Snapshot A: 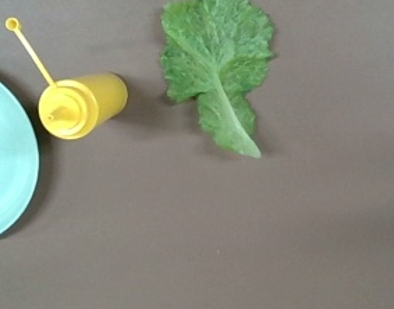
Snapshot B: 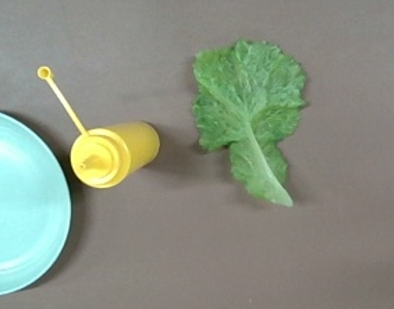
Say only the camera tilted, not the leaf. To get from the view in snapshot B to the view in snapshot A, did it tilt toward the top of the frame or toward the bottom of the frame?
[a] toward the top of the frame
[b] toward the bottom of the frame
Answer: [b]
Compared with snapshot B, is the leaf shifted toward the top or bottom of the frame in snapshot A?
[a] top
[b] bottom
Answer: [a]
